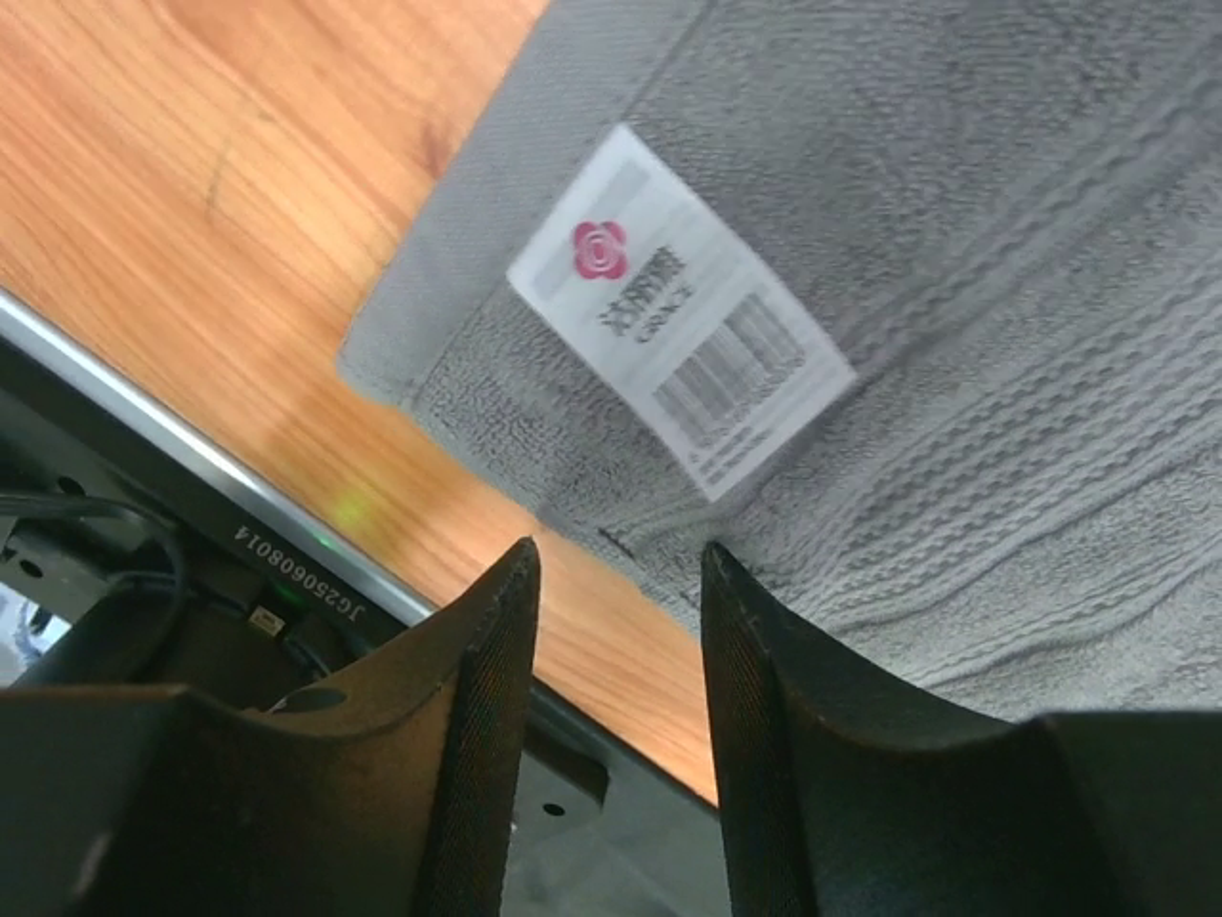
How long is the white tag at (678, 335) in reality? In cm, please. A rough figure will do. 6 cm.
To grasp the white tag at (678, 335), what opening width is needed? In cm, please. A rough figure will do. 3 cm.
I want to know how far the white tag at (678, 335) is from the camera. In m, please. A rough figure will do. 0.12 m.
